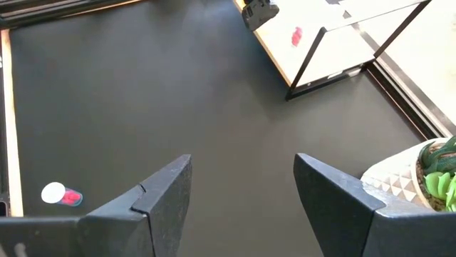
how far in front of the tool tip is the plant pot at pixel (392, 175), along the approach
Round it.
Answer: ~18 cm.
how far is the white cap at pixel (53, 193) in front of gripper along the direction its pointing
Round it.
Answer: ~17 cm.
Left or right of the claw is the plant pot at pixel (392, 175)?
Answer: Right.
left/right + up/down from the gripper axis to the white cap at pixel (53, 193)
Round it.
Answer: Left by 25 cm and down by 14 cm.
